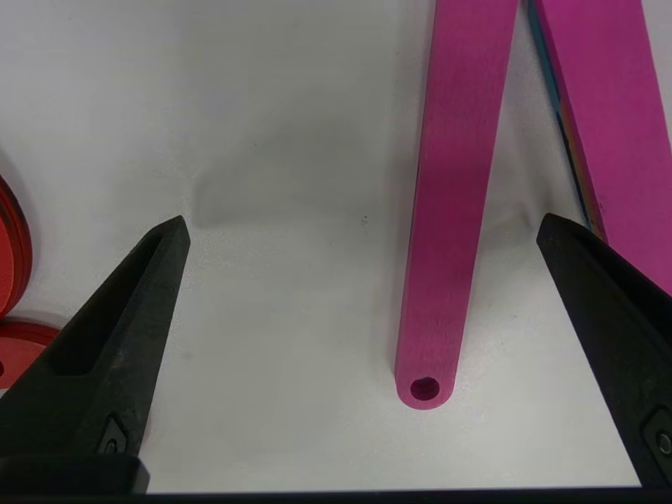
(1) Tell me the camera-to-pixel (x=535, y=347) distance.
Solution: 14.2 cm
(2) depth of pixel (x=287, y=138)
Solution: 12.0 cm
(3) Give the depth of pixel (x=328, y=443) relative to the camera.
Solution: 15.9 cm
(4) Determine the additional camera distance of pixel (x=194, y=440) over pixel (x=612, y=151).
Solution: 5.0 cm
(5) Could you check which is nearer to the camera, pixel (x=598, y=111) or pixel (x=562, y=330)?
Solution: pixel (x=598, y=111)
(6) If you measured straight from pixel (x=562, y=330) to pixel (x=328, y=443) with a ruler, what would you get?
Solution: 8.7 cm
